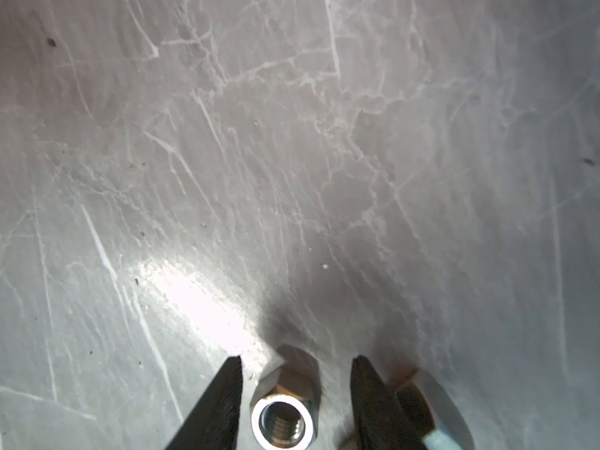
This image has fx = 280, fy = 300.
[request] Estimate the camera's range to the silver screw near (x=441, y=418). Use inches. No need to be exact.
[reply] about 3 inches
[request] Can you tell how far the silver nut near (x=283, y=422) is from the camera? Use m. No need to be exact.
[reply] about 0.11 metres
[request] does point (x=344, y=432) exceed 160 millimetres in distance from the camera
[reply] no
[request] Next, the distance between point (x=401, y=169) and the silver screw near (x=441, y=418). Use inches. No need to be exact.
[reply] about 3 inches
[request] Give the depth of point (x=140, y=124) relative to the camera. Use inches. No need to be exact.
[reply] about 4 inches
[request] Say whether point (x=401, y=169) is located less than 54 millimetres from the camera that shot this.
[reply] no
